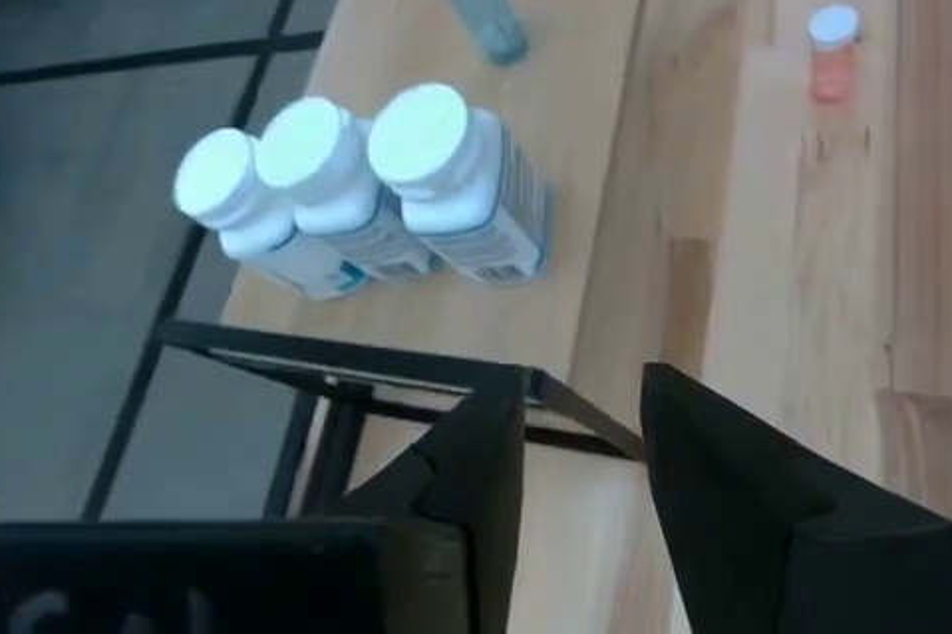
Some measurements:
If you stood in front of the camera looking at it, would the small pale bottle at x=835, y=20 be on your right? Answer: no
If this photo were mirrored horizontally, on which side of the small pale bottle at x=835, y=20 would the gripper appear, right or left? Answer: right
